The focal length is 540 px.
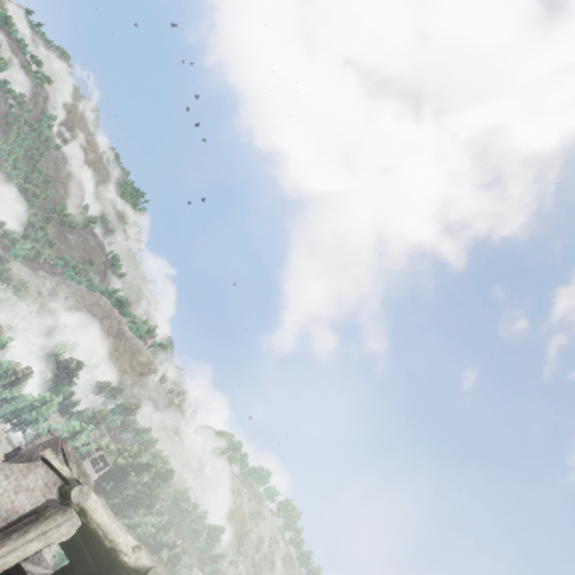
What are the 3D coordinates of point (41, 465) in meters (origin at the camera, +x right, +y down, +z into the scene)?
(-15.81, 11.88, 36.06)

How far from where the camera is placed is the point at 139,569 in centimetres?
904

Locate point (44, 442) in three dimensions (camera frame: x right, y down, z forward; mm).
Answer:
(-17885, 11862, 41489)

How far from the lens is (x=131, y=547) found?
9109 millimetres

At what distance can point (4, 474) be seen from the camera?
35.1 m

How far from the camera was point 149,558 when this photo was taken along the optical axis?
923 centimetres

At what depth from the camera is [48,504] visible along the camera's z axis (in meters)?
10.7

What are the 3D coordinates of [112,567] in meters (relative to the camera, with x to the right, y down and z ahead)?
(-4.06, 6.67, 12.69)

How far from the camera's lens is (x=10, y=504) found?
114 feet

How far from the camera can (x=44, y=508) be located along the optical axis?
410 inches

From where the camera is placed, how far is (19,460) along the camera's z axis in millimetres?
40499

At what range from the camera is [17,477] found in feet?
116
